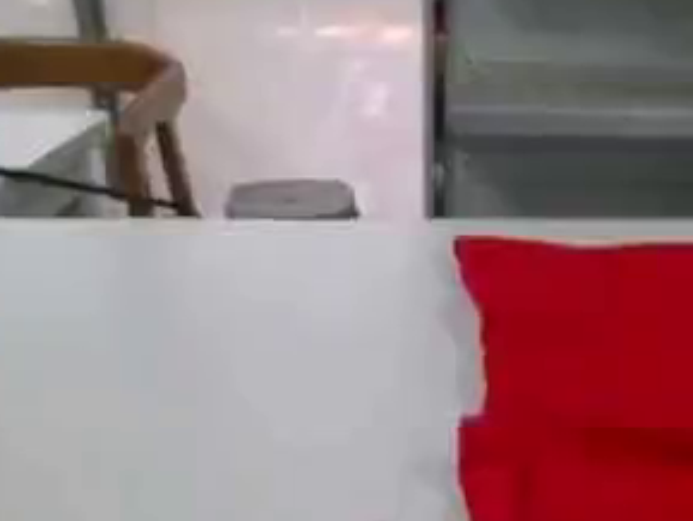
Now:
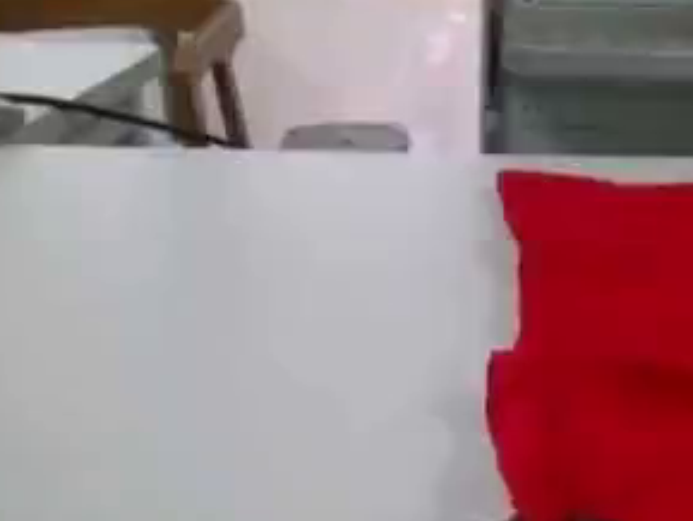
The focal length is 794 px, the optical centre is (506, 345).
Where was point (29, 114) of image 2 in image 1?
out of view
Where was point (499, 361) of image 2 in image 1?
[467, 427]
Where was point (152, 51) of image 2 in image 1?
[100, 118]
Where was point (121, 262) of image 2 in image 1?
[86, 337]
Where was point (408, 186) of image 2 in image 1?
[364, 252]
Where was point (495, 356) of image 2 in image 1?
[462, 422]
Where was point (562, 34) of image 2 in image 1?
[502, 94]
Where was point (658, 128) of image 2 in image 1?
[596, 180]
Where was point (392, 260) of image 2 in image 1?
[355, 328]
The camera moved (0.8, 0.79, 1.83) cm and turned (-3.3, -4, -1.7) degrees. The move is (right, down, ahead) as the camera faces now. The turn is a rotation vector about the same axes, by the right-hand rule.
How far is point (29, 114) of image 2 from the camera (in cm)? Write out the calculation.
Same point in image 1: out of view, so can't triangulate
Depth ~ 58.3 cm
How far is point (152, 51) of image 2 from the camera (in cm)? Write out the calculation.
Same point in image 1: (100, 118)
Lens distortion: small
With the camera's turn undone = (100, 118) rotated by (3.3, 4, 1.7) degrees = (168, 65)
Parallax in x = 168 - 152 = 16 px
Pixels from centre = 168 - 506 = -338 px
Depth = (focal length * move right - pixels from centre * move ahead) / parallax = (794 * 0.8 - (-338) * 1.83) / 16 = (635.2 - (-618.54)) / 16 = 1253.74 / 16 = 78.4 cm
